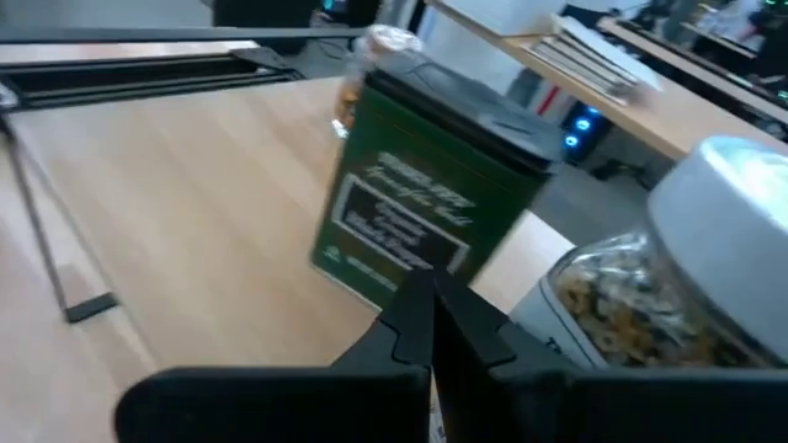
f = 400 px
the dark square tin measured width: 55 millimetres
the dark square tin end-to-end length: 85 millimetres
measured depth of the dark square tin: 120 millimetres
